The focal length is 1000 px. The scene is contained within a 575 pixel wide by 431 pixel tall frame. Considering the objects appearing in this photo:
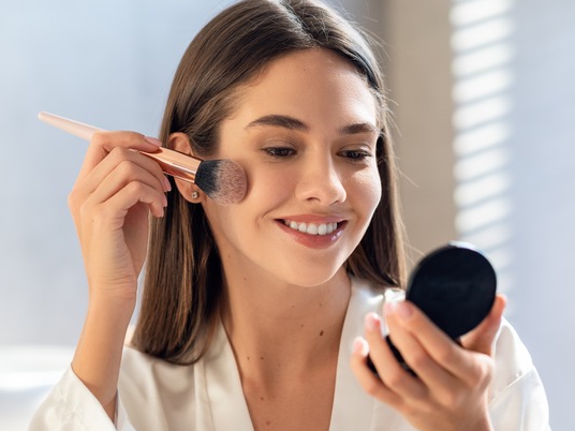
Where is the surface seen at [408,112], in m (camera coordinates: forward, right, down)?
(2.24, 0.27, -0.23)

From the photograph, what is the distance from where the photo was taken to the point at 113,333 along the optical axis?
101 cm

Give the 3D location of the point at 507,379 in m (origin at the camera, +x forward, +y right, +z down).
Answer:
(1.04, 0.23, 0.17)

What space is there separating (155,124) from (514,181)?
2.58 ft

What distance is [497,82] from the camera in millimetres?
2122

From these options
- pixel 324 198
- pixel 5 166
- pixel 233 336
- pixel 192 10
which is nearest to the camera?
pixel 324 198

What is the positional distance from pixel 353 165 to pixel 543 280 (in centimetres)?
122

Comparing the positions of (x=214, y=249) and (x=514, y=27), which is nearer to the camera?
(x=214, y=249)

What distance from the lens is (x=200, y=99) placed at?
1079 mm

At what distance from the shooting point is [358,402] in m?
1.09

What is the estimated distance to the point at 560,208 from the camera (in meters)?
2.10

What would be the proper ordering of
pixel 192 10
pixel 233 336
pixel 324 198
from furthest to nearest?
pixel 192 10, pixel 233 336, pixel 324 198

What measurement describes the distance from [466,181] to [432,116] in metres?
0.16

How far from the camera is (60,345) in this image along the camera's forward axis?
1642mm

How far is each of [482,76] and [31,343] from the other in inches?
43.5

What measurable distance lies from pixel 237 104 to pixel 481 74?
4.01ft

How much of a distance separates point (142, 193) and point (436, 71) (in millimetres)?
1336

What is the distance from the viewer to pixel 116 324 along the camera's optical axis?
3.31 feet

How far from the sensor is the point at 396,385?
64 centimetres

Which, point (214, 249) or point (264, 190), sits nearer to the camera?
point (264, 190)

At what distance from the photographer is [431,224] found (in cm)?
220

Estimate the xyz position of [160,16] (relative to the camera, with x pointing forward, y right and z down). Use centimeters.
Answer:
(181, -23, -36)

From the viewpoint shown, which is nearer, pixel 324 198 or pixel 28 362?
pixel 324 198
